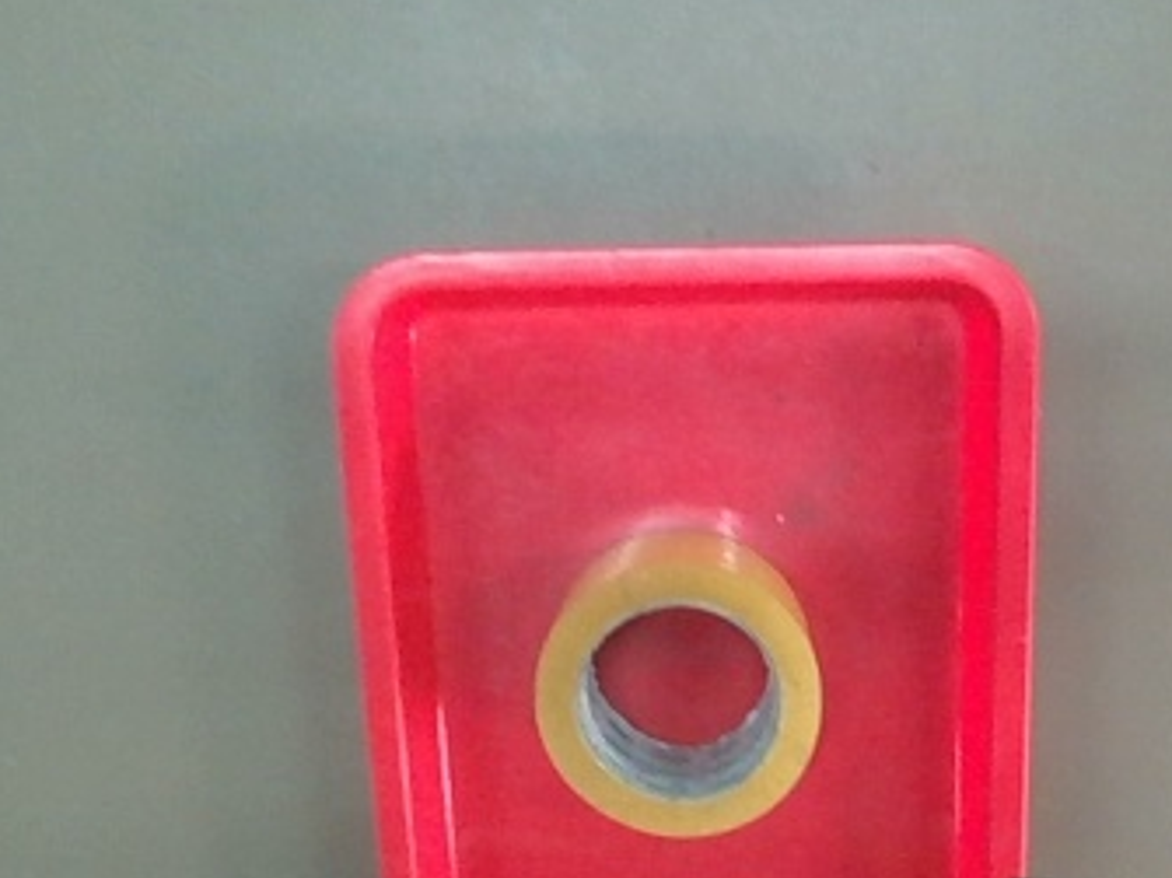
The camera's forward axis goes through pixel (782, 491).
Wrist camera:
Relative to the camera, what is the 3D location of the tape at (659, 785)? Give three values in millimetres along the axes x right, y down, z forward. (-49, 117, 538)
